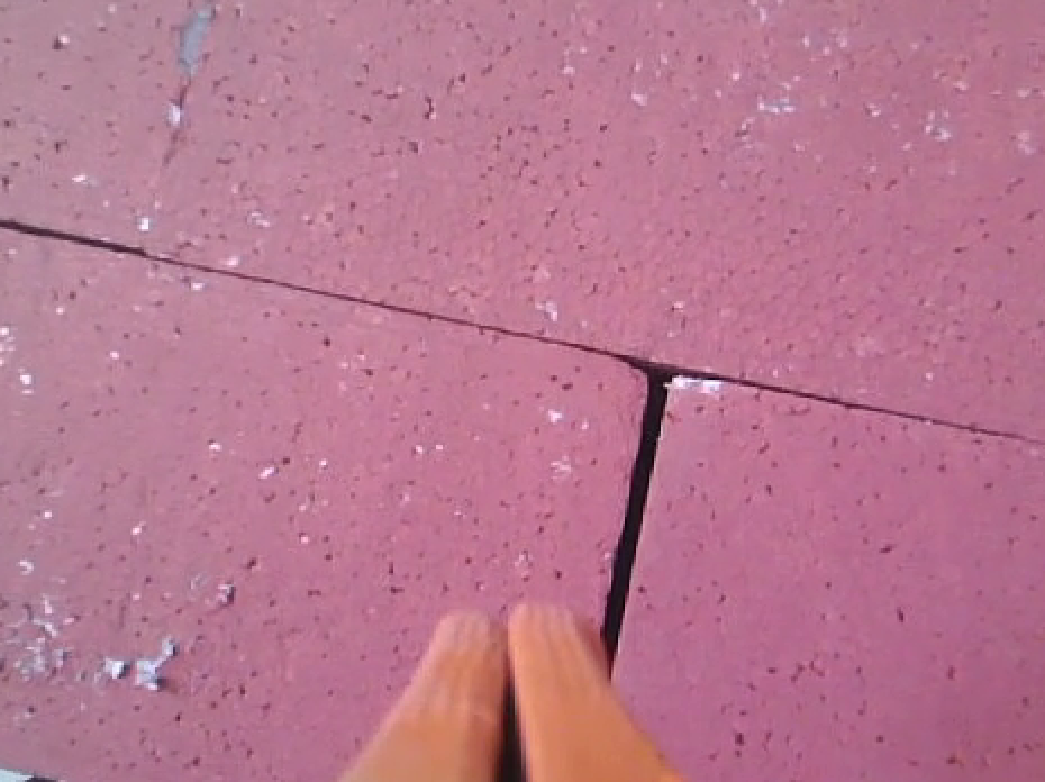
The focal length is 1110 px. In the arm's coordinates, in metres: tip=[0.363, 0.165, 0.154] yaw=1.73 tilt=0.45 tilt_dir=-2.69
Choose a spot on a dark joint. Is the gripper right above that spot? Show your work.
Dark joint: at (634, 490)
Going straight down, the gripper lands at: (580, 585)
Offset right in the image ≈ 0.013 m
Offset up in the image ≈ 0.021 m
Image right, in the arm's axes = (cos(yaw), sin(yaw)) = (cos(1.73), sin(1.73)) = (-0.159, 0.987)
Image up, in the arm's axes = (-sin(yaw), cos(yaw)) = (-0.987, -0.159)
Move = offset right × image right + offset up × image up = 0.013 × (-0.159, 0.987) + 0.021 × (-0.987, -0.159) = (-0.023, 0.009) m
Target = tip + move = (0.363, 0.165) + (-0.023, 0.009) = (0.340, 0.174) m
Length of the move = √((-0.023)² + 0.009²) = 0.025 m
Lined up (within 0.02 m)? 0.025 ≥ 0.02, so no
